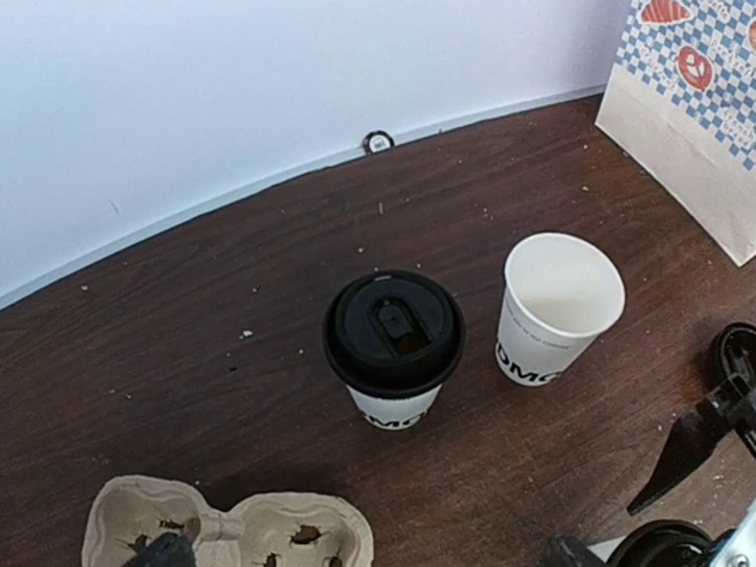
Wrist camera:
lateral correction for the pulp cup carrier @ (x=237, y=560): left
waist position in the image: not in view
